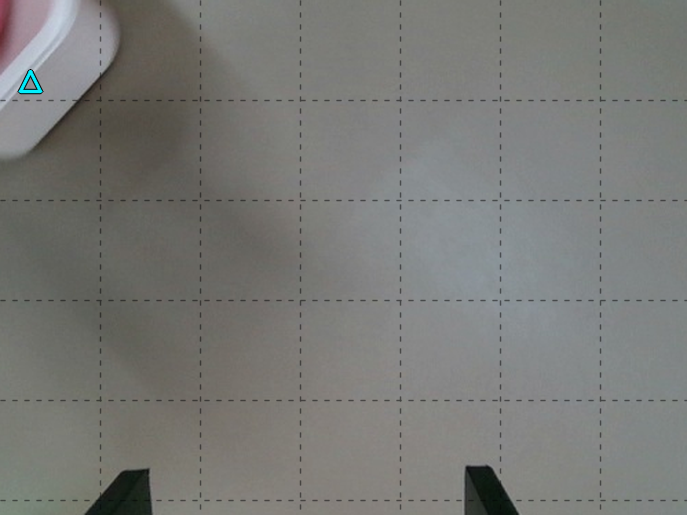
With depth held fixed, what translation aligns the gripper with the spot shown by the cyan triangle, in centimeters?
left 24.3cm, up 19.2cm
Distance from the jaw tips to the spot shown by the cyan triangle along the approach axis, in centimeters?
29.6cm
